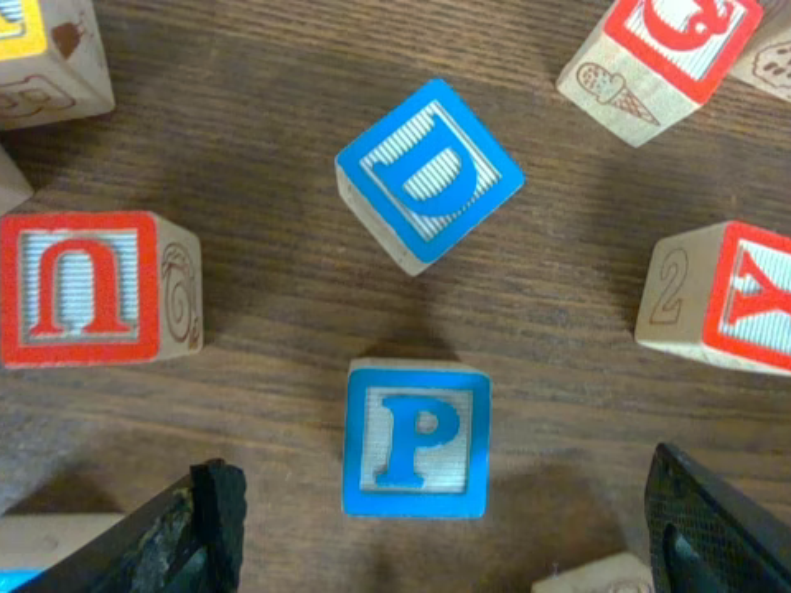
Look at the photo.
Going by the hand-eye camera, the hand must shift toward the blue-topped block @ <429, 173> up.
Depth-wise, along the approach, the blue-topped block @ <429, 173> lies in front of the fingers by 0.04 meters.
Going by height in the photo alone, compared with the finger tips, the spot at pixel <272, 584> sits lower.
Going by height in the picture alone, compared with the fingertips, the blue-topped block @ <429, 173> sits higher.
